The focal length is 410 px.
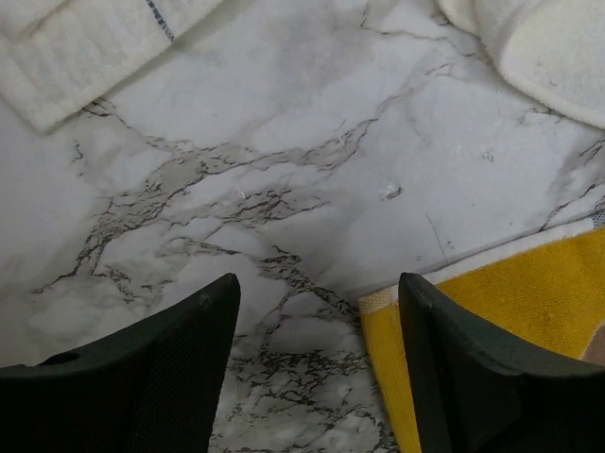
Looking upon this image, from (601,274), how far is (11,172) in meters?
0.261

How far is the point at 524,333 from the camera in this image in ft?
0.574

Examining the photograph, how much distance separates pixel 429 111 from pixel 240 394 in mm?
149

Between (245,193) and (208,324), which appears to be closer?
(208,324)

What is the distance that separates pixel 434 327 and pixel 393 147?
100 mm

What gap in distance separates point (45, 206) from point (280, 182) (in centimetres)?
9.6

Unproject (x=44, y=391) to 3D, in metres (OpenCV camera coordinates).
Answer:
(-0.031, 0.020, 0.052)

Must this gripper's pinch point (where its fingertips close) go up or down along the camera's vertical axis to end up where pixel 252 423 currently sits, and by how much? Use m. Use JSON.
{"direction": "down", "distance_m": 0.066}

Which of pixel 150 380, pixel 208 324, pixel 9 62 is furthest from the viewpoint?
pixel 9 62

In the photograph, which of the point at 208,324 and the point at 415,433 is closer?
the point at 208,324

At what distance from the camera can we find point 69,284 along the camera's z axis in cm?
17.7

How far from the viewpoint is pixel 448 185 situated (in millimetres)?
178

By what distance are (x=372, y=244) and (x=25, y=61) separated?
0.156 metres

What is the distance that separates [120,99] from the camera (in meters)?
0.175

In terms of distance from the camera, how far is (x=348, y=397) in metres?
0.181

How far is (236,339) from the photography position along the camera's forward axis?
0.179 meters

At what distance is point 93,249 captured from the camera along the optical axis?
0.177 metres

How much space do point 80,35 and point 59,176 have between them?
56mm

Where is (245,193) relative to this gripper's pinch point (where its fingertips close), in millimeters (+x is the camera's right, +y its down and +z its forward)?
(-30, -34, 28)

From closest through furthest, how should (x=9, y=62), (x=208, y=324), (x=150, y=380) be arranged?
1. (x=150, y=380)
2. (x=208, y=324)
3. (x=9, y=62)

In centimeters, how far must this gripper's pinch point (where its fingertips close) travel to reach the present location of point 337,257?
3.2

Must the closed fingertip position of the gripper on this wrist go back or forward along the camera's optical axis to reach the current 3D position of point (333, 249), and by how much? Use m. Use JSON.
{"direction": "forward", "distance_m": 0.030}

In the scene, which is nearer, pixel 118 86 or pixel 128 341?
pixel 128 341

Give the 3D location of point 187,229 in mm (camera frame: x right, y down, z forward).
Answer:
(-48, 1, 177)

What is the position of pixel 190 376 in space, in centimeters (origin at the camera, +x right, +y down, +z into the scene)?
(-2.6, 3.6, 9.9)

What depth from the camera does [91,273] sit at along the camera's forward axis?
17.7 centimetres

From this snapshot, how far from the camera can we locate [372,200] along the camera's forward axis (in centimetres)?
17.8
